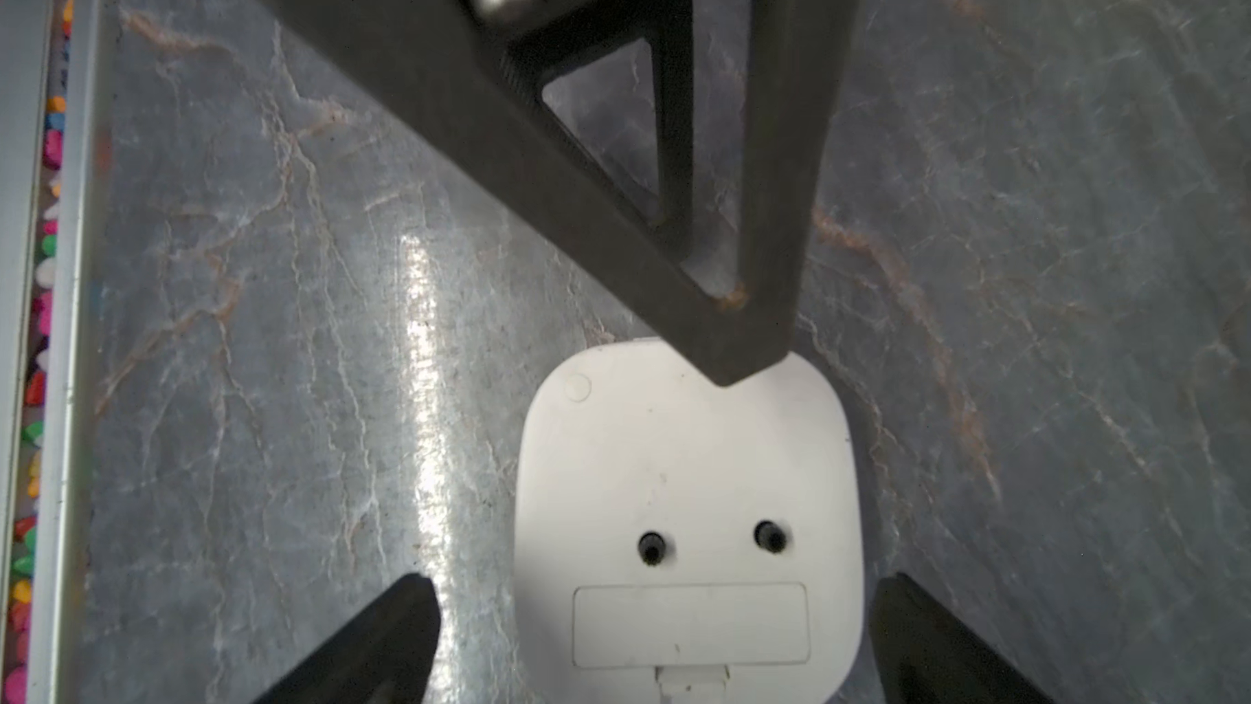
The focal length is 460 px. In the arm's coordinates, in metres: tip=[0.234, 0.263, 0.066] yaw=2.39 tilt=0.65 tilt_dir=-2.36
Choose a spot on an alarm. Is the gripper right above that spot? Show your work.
Alarm: pixel (690, 511)
Where the gripper would land: (650, 577)
Offset right in the image ≈ 0.010 m
Offset up in the image ≈ 0.015 m
Image right, in the arm's axes = (cos(yaw), sin(yaw)) = (cos(2.39), sin(2.39)) = (-0.731, 0.683)
Image up, in the arm's axes = (-sin(yaw), cos(yaw)) = (-0.683, -0.731)
Move = offset right · image right + offset up · image up = 0.010 · (-0.731, 0.683) + 0.015 · (-0.683, -0.731) = (-0.018, -0.004) m
Target = tip + move = (0.234, 0.263) + (-0.018, -0.004) = (0.216, 0.259) m
Length of the move = √((-0.018)² + (-0.004)²) = 0.018 m
Lined up (within 0.02 m)? 0.018 < 0.02, so yes
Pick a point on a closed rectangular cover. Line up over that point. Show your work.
Closed rectangular cover: pixel (690, 625)
Where the gripper would land: (650, 577)
Offset right in the image ≈ 0.010 m
Offset up in the image ≈ -0.010 m
Image right, in the arm's axes = (cos(yaw), sin(yaw)) = (cos(2.39), sin(2.39)) = (-0.731, 0.683)
Image up, in the arm's axes = (-sin(yaw), cos(yaw)) = (-0.683, -0.731)
Move = offset right · image right + offset up · image up = 0.010 · (-0.731, 0.683) + (-0.010) · (-0.683, -0.731) = (0.000, 0.014) m
Target = tip + move = (0.234, 0.263) + (0.000, 0.014) = (0.234, 0.277) m
Length of the move = √(0.000² + 0.014²) = 0.014 m
Lined up before the move (within 0.02 m)? 0.014 < 0.02, so yes
